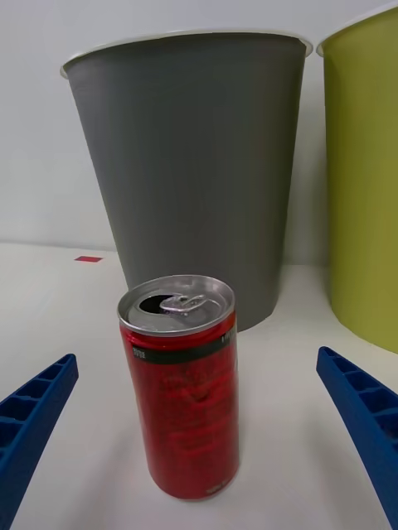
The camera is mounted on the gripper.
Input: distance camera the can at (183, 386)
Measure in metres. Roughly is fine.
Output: 0.13 m.
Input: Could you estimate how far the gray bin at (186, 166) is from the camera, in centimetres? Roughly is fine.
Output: 22 cm.
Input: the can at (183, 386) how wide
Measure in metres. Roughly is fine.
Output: 0.05 m.
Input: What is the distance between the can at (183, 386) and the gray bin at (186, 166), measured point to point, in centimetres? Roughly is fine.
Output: 15 cm.
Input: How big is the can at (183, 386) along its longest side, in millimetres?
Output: 112 mm.
